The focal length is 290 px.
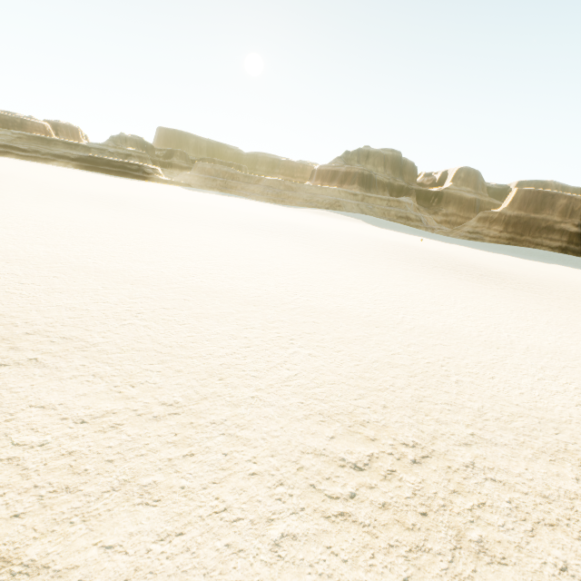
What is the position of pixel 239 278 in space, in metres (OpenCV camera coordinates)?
(-1.95, -0.47, 11.05)

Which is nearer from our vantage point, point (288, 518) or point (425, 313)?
point (288, 518)

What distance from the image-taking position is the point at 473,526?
3.37 m

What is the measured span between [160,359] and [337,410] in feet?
10.9

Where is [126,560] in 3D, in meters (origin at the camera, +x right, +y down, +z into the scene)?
(-1.43, 2.36, 2.54)

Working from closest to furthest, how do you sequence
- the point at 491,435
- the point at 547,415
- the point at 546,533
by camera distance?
the point at 546,533, the point at 491,435, the point at 547,415

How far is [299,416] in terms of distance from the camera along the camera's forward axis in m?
4.58

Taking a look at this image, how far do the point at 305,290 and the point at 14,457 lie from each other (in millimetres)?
8731

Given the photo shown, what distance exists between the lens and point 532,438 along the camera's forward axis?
5051 millimetres

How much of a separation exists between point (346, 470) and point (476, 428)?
9.11 feet

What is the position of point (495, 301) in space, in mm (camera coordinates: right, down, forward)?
(10361, 574, 14703)

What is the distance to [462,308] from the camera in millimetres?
12453

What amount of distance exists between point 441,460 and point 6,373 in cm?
659

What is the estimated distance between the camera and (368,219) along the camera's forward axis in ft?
243

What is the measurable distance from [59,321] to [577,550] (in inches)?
346

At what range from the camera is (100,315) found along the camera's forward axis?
6543 millimetres

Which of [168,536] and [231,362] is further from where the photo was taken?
[231,362]

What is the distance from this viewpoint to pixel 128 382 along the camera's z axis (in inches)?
183

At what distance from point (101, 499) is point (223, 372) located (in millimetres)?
2542

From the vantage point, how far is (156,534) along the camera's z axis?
2760 mm

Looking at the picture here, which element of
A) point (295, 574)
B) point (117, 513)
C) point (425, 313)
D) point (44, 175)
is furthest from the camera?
point (44, 175)

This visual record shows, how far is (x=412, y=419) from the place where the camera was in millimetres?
4965

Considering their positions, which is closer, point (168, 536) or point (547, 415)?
point (168, 536)
